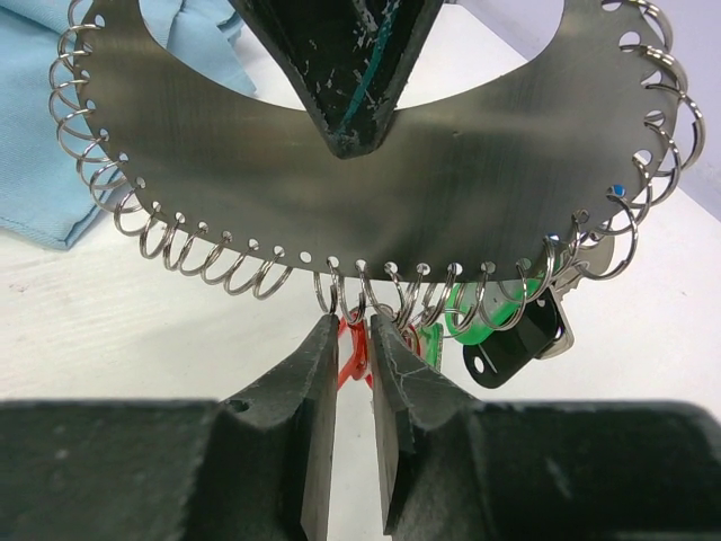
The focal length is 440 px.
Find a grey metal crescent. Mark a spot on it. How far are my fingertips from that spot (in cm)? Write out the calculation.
Where the fingertips would meet: at (355, 321), depth ~ 14.9 cm
Grey metal crescent: at (481, 171), depth ~ 11.6 cm
Ahead = object depth - fingertip depth = 11.6 - 14.9 = -3.3 cm
Right of the fingertips ~ 3.4 cm
Down from the fingertips ~ -4.3 cm
Total distance = sqrt(ahead**2 + right**2 + down**2) = sqrt((-3.3)**2 + 3.4**2 + (-4.3)**2) = 6.4 cm
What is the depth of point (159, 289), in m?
0.241
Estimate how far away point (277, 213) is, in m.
0.132
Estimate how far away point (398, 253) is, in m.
0.131
